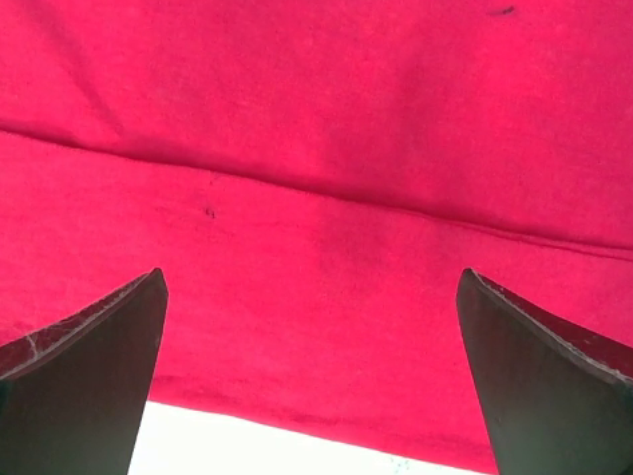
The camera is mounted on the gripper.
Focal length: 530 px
Where along the depth axis is point (317, 406), counting from the camera (centimetres)? -> 26.9
Are the camera and point (440, 101) separated by more than 40 cm? -> no
Between point (155, 301) and point (55, 394), which is at greater depth? -> point (155, 301)
Of point (273, 281) and point (510, 316), which sits deeper in the scene? -> point (273, 281)
